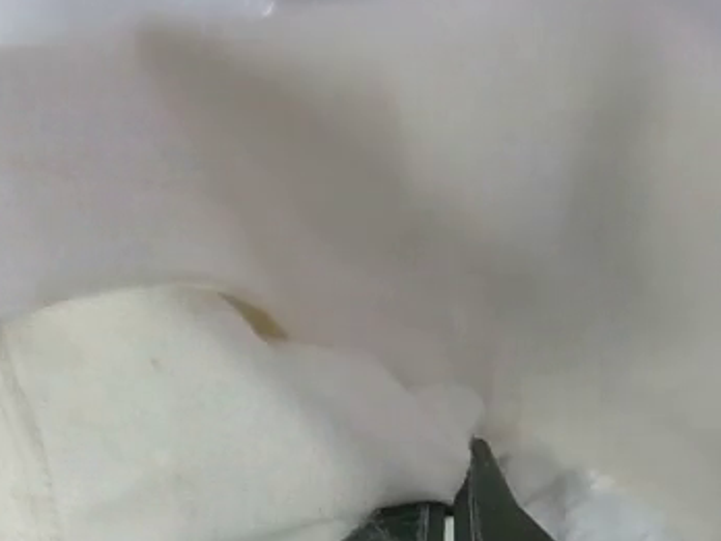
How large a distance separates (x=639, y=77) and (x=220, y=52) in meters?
0.08

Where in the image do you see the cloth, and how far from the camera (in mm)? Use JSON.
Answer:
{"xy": [425, 218], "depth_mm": 160}

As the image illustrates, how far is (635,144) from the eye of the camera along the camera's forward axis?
146mm

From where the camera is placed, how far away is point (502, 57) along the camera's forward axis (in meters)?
0.15

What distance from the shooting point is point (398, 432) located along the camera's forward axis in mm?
138

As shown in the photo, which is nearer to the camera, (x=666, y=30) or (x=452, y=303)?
(x=666, y=30)

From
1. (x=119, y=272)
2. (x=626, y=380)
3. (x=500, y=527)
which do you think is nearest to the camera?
(x=500, y=527)

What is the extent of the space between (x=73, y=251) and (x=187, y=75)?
1.50 inches

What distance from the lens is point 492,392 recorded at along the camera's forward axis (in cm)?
16.7

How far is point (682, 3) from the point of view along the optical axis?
139mm

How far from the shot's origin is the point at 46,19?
16.6 centimetres

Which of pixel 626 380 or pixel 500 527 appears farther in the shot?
pixel 626 380

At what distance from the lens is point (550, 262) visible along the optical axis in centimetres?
15.7

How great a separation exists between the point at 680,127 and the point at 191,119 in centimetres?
8.8

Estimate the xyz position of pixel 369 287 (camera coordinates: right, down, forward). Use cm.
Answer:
(0.2, 0.3, 15.9)

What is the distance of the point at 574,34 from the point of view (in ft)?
0.47

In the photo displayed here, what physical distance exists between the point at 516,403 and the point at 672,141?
61 mm

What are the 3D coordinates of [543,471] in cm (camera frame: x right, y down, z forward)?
(4.1, 4.4, 17.3)
